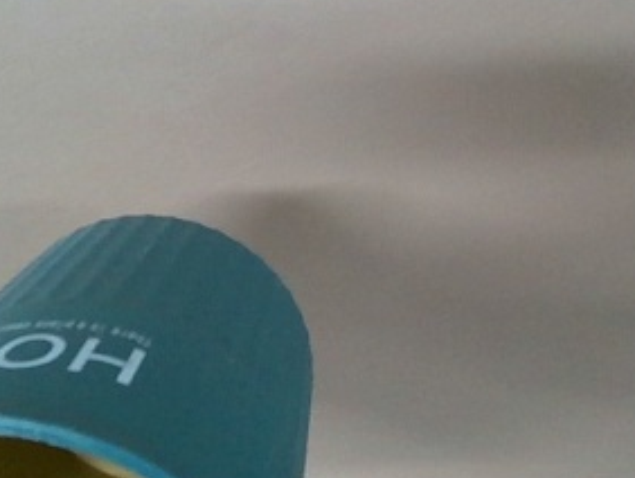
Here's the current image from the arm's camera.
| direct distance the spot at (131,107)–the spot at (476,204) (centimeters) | 11 |
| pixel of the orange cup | no orange cup in this image |
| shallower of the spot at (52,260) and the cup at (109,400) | cup at (109,400) |
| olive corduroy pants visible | no |
